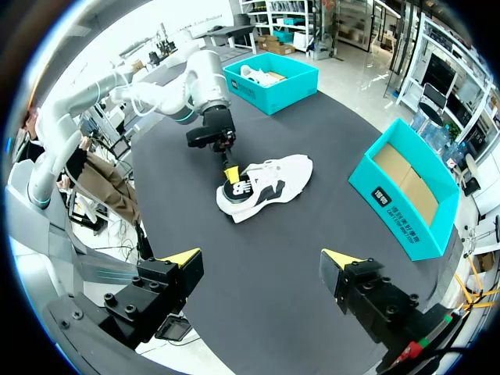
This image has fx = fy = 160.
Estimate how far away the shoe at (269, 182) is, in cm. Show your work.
Actual span ≈ 28.0 cm
Edge pixels: (217, 204), (312, 165)
Span in the image = √((312 − 217)² + (204 − 165)²) = 103 px
Distance = focal length × actual span / span in the image = 160 × 28.0 / 103 = 43.5 cm
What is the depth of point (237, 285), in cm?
38.8
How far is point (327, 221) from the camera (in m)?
0.428
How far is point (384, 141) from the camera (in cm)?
42.3
